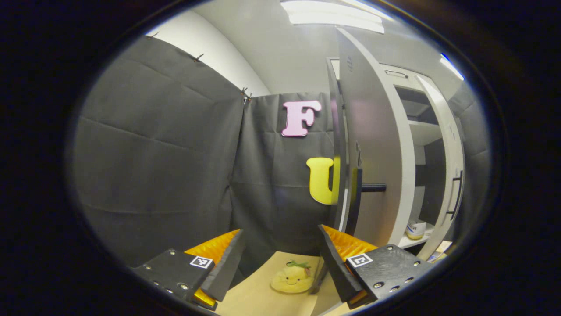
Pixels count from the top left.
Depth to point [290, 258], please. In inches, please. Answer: approx. 31.3 in
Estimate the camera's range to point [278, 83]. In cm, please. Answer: approx. 259.4 cm
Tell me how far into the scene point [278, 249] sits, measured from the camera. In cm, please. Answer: approx. 91.2 cm
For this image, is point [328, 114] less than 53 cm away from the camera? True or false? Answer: false
